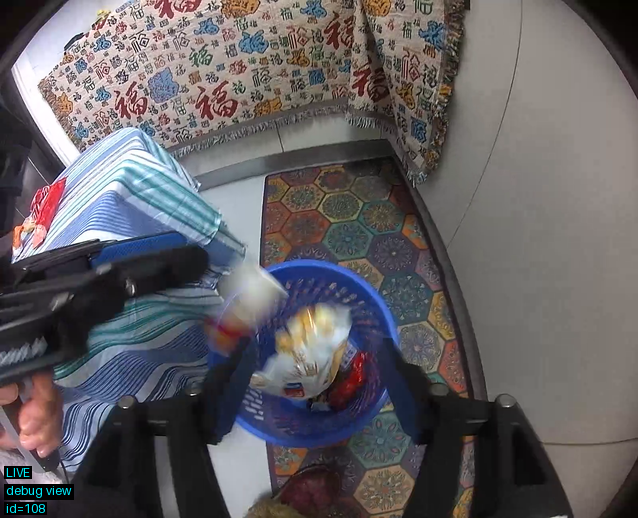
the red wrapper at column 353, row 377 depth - 45 cm
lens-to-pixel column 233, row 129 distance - 60 cm
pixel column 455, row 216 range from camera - 42 cm
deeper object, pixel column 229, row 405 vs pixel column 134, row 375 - pixel column 134, row 375
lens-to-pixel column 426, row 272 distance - 58 cm
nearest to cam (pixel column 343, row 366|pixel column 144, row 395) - pixel column 144, row 395
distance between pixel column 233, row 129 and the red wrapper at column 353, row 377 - 72 cm
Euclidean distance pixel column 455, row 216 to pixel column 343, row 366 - 38 cm
